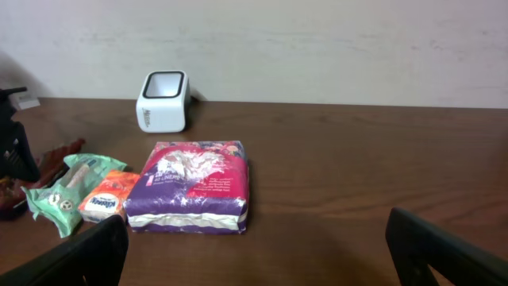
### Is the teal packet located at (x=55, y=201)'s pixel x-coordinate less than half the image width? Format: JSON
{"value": "yes"}

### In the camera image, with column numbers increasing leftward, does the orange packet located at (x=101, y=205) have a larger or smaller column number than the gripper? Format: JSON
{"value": "larger"}

